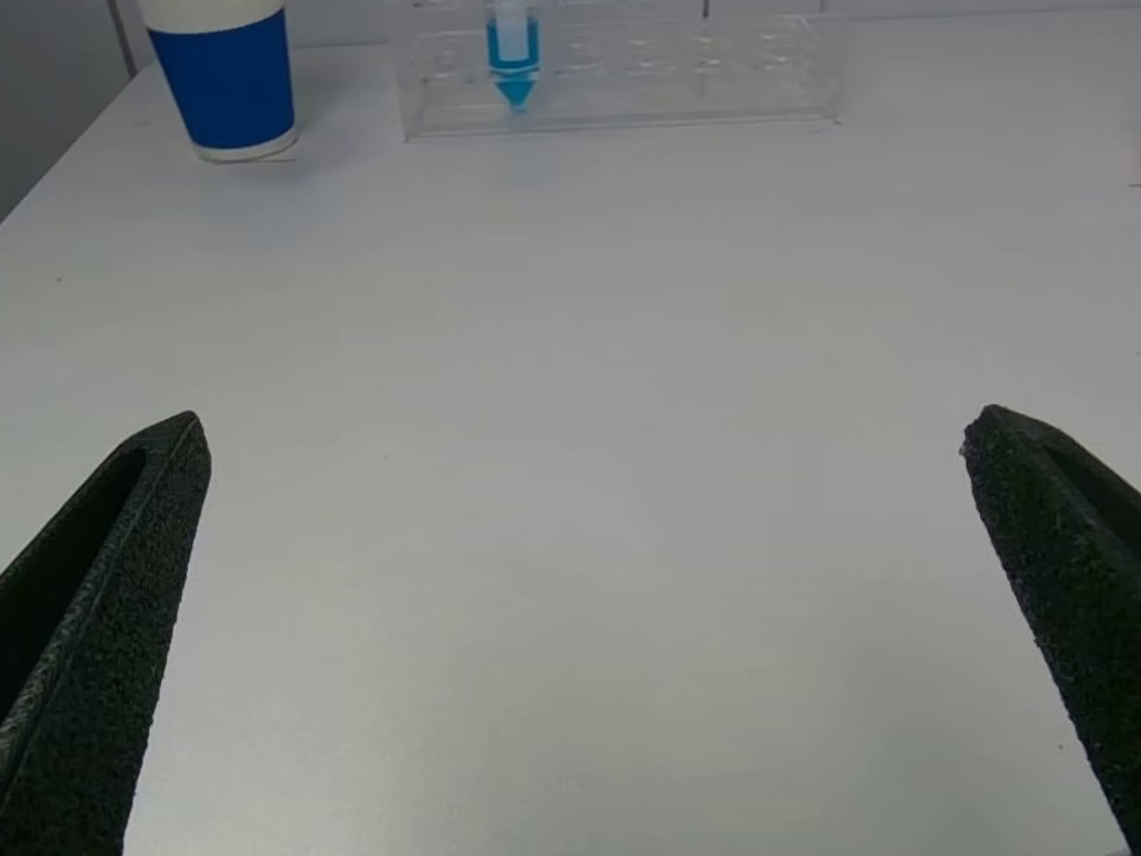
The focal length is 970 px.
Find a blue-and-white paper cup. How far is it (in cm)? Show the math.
Pixel: (217, 21)
Edges: (163, 69), (286, 40)
Size in the image = √((286 − 163)² + (69 − 40)²) = 126 px
Physical size ≈ 6.4 cm
Depth = focal length × physical size ÷ size in the image = 970 × 6.4 ÷ 126 = 49.3 cm
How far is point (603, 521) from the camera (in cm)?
29.9
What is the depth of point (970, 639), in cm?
25.9
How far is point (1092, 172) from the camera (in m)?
0.460
